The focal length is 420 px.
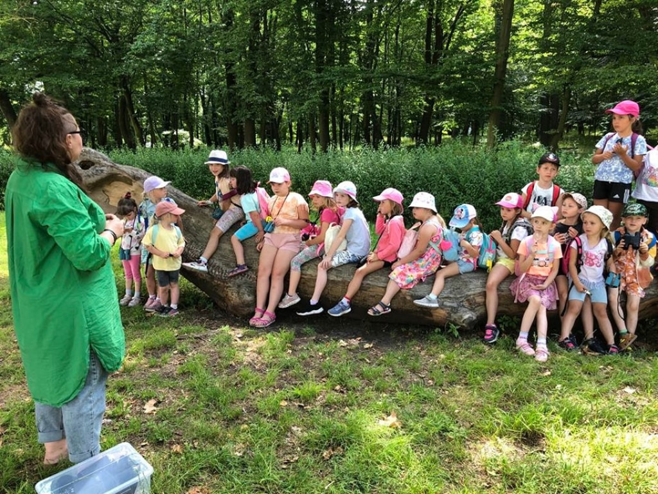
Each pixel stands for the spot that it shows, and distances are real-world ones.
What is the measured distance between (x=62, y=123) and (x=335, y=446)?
8.48 feet

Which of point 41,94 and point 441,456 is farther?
point 441,456

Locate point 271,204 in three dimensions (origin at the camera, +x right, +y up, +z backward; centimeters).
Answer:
(-71, 53, -524)

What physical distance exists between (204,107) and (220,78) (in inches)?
495

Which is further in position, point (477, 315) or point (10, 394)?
point (477, 315)

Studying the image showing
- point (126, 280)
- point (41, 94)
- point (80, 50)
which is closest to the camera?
point (41, 94)

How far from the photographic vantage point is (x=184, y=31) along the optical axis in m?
18.0

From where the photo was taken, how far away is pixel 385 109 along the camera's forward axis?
27047 millimetres

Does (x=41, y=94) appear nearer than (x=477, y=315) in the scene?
Yes

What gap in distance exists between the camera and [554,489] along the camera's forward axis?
2551mm

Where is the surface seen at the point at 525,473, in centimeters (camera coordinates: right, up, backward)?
(123, -142, -266)

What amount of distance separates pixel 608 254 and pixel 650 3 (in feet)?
29.1

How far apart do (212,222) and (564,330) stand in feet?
14.7

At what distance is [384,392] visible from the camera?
360cm

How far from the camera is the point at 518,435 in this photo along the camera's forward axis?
3.01 m

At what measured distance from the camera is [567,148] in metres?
17.7

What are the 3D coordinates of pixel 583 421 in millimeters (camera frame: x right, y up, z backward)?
(1870, -1280, -3111)

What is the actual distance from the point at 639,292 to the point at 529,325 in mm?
1192

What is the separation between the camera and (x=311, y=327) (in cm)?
493

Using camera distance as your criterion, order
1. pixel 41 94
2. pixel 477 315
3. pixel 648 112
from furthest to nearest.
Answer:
pixel 648 112 > pixel 477 315 > pixel 41 94

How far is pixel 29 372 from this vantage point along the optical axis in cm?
225

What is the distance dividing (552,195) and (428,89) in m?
9.71

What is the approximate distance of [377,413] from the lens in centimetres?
328
